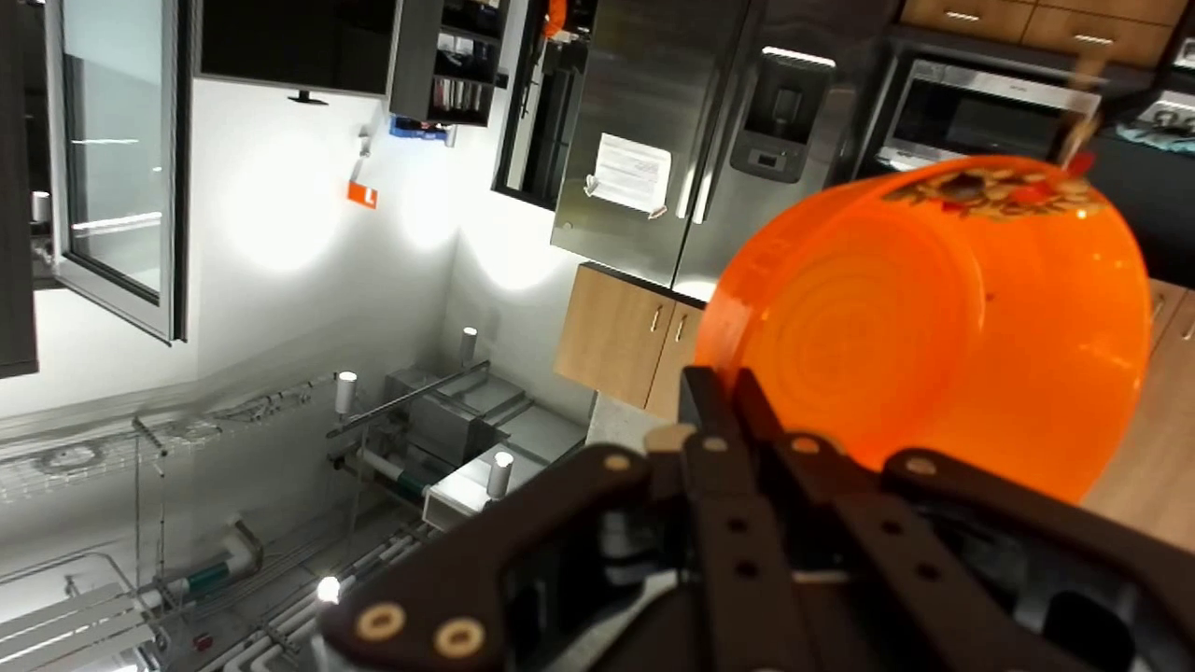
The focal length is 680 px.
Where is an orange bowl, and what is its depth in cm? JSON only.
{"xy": [927, 309], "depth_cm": 22.2}
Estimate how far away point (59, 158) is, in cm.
293.1
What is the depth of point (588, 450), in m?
0.120
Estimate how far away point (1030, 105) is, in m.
2.052
